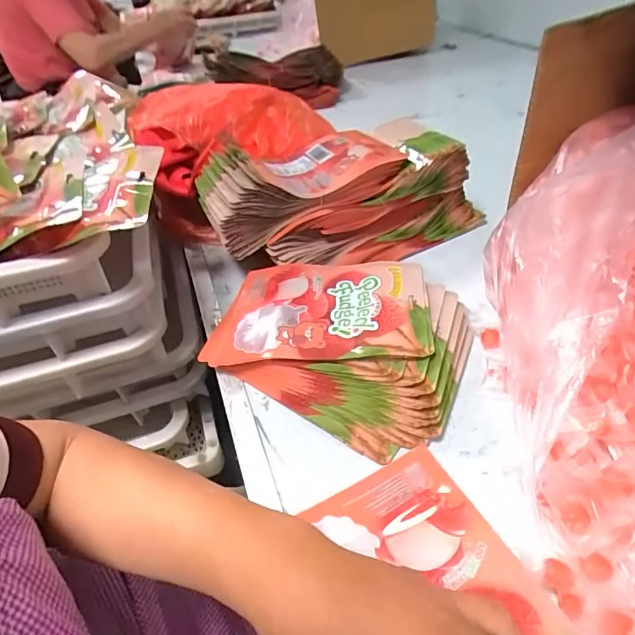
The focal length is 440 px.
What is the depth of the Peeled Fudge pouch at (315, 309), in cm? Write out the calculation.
Opposite edges: (202, 347), (433, 333)
True span ≈ 26.1 cm
Apparent span = √((433 − 202)² + (347 − 333)²) = 231 px
Depth = focal length × true span ÷ apparent span = 440 × 26.1 ÷ 231 = 49.7 cm
